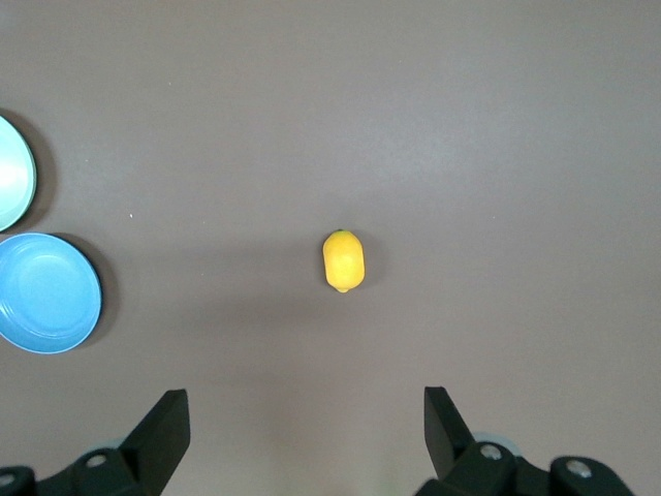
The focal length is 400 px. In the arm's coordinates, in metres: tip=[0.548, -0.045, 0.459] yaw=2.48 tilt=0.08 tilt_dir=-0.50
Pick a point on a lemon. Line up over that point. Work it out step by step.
Lemon: at (343, 261)
Where the gripper would land: (344, 256)
Gap right in the picture ≈ -0.001 m
Gap up in the picture ≈ -0.007 m
Picture right, in the arm's axes = (cos(yaw), sin(yaw)) = (cos(2.48), sin(2.48)) = (-0.789, 0.614)
Picture up, in the arm's axes = (-sin(yaw), cos(yaw)) = (-0.614, -0.789)
Move = gap right × picture right + gap up × picture up = -0.001 × (-0.789, 0.614) + (-0.007) × (-0.614, -0.789) = (0.005, 0.005) m
Target = tip + move = (0.548, -0.045) + (0.005, 0.005) = (0.553, -0.040) m
Length of the move = √(0.005² + 0.005²) = 0.007 m
Lined up before moving (within 0.02 m)? 0.007 < 0.02, so yes
